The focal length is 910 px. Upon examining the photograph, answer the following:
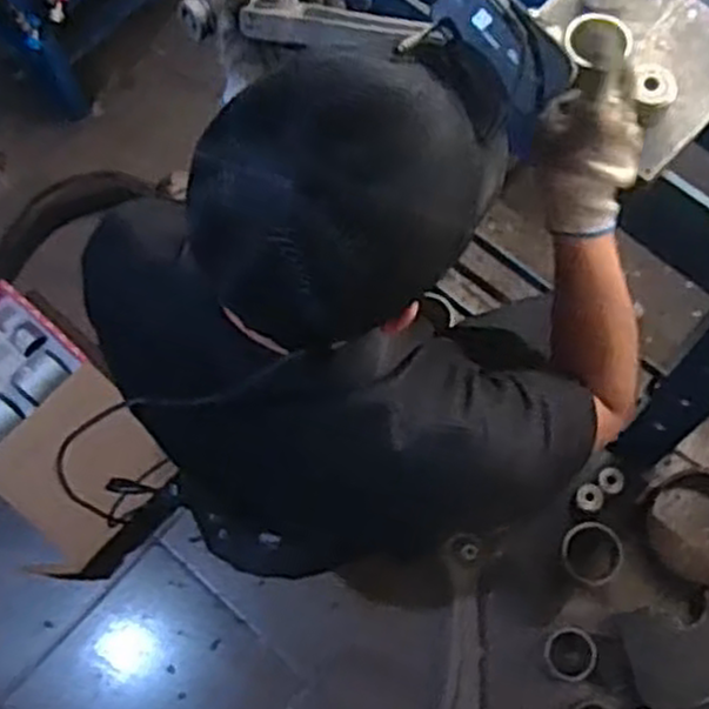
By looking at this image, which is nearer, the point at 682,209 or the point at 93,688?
the point at 682,209

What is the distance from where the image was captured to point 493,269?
1451 mm

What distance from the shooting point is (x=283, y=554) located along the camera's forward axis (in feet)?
3.418

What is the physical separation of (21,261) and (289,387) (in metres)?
1.000

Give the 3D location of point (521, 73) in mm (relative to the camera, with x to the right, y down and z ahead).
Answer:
(108, -182, 588)

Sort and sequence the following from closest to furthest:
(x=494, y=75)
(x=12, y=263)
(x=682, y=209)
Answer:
(x=494, y=75) < (x=682, y=209) < (x=12, y=263)

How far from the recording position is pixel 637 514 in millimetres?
1312

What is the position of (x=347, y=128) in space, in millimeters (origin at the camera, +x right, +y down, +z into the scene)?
(-4, -130, 528)

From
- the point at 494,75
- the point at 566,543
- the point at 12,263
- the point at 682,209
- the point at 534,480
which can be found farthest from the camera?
the point at 12,263

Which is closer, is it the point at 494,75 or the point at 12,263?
the point at 494,75

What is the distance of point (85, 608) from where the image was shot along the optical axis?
4.355 ft

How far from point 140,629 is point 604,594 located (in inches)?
26.38

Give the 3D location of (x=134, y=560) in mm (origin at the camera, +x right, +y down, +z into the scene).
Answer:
(-323, 303, 1352)

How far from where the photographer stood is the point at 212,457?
898 mm

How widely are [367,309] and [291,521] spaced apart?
46.0 centimetres

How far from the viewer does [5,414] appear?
137.1 centimetres

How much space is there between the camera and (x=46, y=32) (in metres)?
1.395

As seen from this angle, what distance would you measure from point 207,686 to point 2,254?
2.484 feet

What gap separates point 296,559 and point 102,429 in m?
0.272

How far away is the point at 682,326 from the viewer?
139.9cm

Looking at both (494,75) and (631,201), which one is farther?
(631,201)

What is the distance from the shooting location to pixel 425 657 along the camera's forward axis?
4.185 feet

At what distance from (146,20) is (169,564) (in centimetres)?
93.7
